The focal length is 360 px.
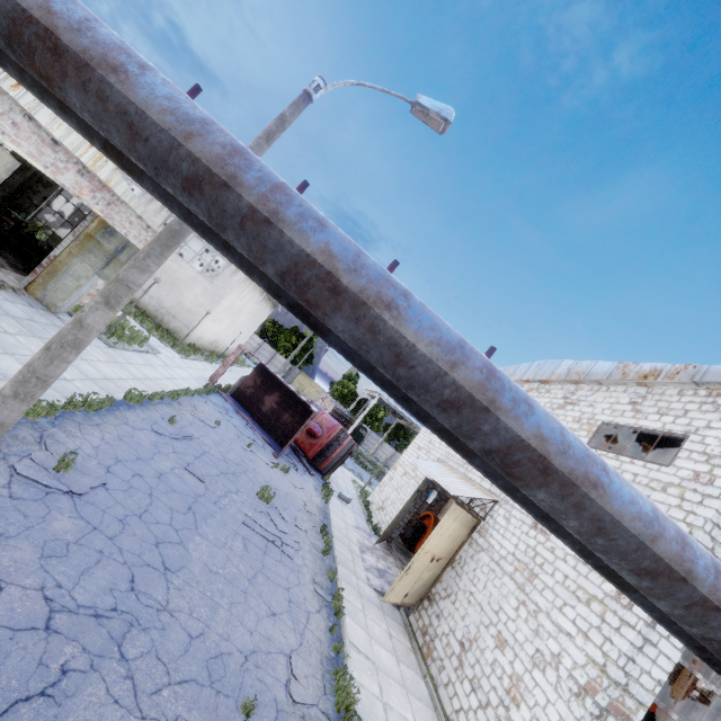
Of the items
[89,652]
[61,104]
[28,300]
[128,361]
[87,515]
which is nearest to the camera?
[61,104]

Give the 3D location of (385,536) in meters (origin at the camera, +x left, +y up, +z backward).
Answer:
(-1.24, -8.64, -17.67)

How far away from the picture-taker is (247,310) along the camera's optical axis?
113ft

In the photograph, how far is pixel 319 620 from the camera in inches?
349

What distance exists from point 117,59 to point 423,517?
24.3 metres

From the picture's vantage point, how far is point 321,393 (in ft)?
226

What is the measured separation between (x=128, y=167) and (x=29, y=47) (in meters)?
1.09

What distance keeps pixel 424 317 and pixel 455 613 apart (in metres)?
12.6

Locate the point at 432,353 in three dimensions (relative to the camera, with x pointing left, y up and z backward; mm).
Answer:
(-470, 48, -2367)

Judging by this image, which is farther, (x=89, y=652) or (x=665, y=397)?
(x=665, y=397)

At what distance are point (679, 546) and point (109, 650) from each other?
6.50 meters

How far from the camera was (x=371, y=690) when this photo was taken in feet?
26.2

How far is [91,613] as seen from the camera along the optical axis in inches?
197

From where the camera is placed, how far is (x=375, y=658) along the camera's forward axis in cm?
921

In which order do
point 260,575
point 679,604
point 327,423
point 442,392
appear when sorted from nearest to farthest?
point 442,392 → point 679,604 → point 260,575 → point 327,423

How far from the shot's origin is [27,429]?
725 cm

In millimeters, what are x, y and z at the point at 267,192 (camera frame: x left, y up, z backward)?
(591, 1070, -2291)

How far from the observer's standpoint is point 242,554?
351 inches

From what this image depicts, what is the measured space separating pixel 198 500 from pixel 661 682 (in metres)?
11.0

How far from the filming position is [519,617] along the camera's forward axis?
9.55 m

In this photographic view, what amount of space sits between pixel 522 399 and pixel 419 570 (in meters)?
11.9

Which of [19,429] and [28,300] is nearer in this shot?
[19,429]
